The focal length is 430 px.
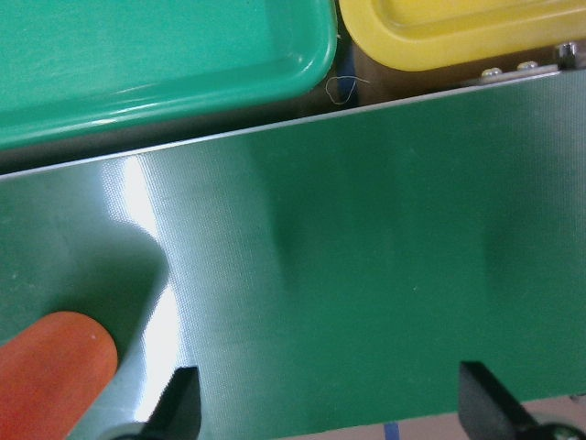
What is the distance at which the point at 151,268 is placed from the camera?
0.617ft

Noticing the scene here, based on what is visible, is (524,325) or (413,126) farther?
(524,325)

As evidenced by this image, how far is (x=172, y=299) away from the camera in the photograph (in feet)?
0.63

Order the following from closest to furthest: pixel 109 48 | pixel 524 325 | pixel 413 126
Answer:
pixel 413 126 → pixel 524 325 → pixel 109 48

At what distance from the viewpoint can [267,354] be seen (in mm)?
197

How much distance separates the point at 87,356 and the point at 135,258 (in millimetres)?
45

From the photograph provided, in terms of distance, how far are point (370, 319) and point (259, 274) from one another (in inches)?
2.12

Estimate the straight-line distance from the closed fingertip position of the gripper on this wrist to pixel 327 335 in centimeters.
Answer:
3.5

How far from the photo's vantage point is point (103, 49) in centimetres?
23.0

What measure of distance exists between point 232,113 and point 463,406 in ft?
0.58

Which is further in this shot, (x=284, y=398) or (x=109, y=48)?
(x=109, y=48)

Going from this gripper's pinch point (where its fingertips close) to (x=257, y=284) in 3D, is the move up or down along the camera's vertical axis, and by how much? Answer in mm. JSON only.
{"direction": "up", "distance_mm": 29}

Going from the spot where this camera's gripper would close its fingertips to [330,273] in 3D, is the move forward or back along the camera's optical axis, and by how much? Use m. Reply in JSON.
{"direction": "forward", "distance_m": 0.027}

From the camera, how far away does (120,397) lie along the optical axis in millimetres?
205

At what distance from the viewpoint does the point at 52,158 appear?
0.24 metres

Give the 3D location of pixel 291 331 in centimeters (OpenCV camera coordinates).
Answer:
(-0.2, 5.1, 19.4)

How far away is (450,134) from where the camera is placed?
0.17 m

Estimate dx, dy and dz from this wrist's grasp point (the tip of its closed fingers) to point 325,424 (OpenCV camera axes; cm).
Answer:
(0.3, 4.1, 4.6)

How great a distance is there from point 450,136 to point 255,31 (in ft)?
0.39

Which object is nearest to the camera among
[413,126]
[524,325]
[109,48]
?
[413,126]

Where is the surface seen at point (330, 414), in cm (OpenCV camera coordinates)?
(1.7, 9.4, 20.5)

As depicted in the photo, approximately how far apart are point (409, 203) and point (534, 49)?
10.9 cm

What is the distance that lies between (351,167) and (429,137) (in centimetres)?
3.3

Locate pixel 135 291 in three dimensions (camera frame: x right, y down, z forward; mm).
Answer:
(-72, 32, 191)

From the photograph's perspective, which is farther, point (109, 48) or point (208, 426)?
point (109, 48)

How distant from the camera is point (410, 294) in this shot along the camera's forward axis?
0.619 feet

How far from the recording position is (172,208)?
0.18m
